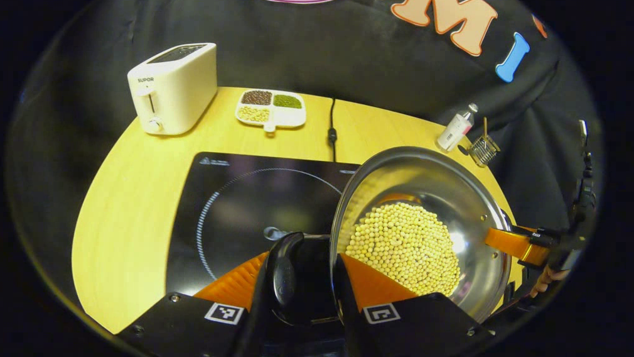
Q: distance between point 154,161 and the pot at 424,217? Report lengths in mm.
I'd say 420 millimeters.
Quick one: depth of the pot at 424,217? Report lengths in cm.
It's about 21.8 centimeters away.
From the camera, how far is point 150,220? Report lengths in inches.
Somewhere near 8.0 inches.
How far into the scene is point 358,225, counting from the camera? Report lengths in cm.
That's 19.6 centimeters.
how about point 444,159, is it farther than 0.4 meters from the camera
No.
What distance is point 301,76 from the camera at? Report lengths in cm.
About 46.3 centimeters.
